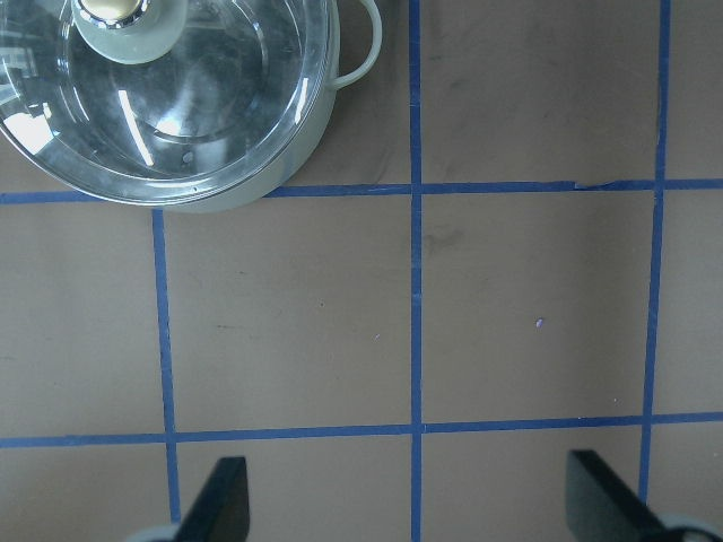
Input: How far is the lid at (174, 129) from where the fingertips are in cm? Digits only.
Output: 31.4
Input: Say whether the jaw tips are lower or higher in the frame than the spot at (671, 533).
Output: higher
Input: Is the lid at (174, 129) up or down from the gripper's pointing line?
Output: up
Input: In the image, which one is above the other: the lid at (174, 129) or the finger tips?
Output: the lid at (174, 129)
